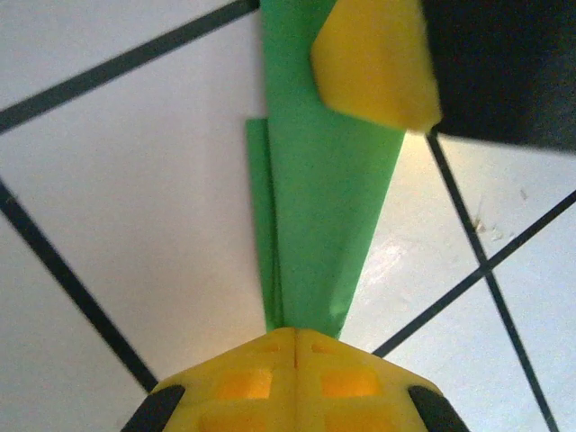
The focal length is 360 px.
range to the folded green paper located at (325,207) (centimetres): 9
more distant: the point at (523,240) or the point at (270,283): point at (523,240)
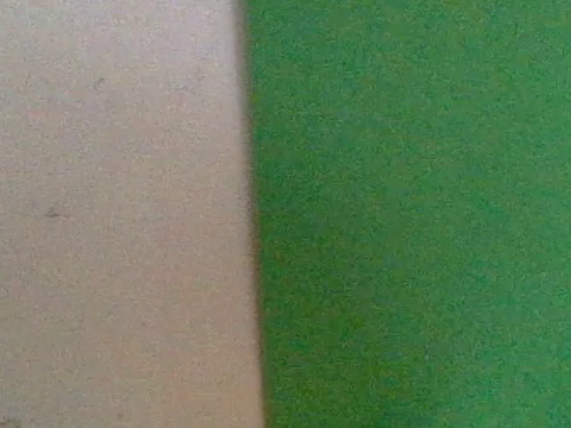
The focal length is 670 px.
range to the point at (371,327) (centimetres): 9
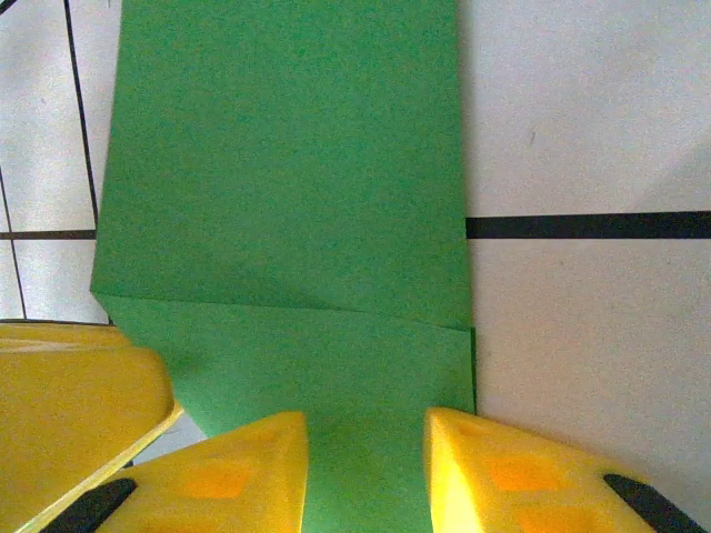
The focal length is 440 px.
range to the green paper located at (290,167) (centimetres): 11
